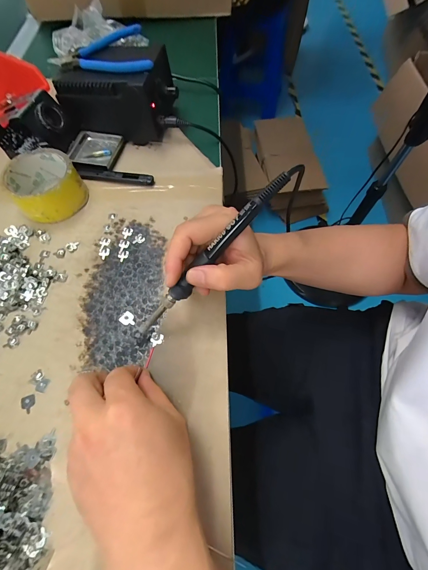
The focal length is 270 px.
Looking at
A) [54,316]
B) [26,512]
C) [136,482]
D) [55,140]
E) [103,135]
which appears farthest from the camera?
[103,135]

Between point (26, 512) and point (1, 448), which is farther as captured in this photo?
point (1, 448)

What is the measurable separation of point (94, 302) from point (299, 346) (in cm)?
31.1

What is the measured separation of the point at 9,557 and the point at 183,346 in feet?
0.678

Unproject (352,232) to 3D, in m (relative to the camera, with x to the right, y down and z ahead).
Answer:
(0.183, -0.069, 0.359)

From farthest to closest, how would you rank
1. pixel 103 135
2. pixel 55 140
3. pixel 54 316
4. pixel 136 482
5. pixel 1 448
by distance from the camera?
1. pixel 103 135
2. pixel 55 140
3. pixel 54 316
4. pixel 1 448
5. pixel 136 482

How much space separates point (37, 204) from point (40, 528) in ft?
1.077

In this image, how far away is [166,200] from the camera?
1.252 feet

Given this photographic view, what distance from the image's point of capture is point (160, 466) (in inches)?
6.81

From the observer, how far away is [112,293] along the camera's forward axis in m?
0.319

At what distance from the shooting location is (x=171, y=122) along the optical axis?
0.408 metres

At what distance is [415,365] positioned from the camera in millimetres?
273

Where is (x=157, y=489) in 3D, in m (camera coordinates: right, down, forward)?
(-0.035, 0.125, 0.167)

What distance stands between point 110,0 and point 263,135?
87.1cm

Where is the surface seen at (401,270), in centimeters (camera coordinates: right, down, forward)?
(23.7, -1.8, 34.5)

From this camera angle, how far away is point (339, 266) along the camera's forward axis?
33.6 centimetres

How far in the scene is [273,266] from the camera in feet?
1.002

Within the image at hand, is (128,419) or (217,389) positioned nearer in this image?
(128,419)

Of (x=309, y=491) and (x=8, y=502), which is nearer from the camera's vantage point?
(x=8, y=502)

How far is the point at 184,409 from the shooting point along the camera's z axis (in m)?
0.262

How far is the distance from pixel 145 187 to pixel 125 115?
0.116 metres

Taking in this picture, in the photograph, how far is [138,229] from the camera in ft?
1.171

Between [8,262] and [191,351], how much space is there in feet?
0.801
